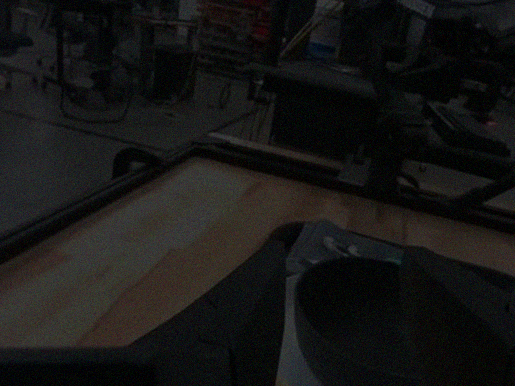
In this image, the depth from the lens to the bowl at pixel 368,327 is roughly 397mm.
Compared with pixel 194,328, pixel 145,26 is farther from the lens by 4718mm.
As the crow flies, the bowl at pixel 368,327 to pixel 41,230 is 384mm.
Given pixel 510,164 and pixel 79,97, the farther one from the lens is pixel 79,97.
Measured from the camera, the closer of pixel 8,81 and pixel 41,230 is pixel 41,230.
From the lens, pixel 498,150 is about 1125mm away.
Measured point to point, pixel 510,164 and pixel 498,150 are 55mm apart.
